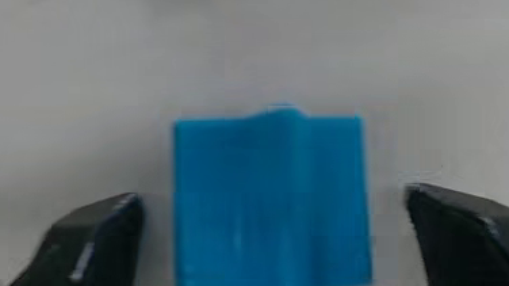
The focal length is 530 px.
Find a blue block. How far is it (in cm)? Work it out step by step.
Pixel: (271, 217)
Endpoints: (175, 208), (366, 202)
Apparent size = √((366 − 175)² + (208 − 202)²) = 191 px
Real size ≈ 3.3 cm
Depth = focal length × real size / apparent size = 530 × 3.3 / 191 = 9.2 cm
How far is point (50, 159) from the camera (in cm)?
9.9
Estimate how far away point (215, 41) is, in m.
0.104
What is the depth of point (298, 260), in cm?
8.4
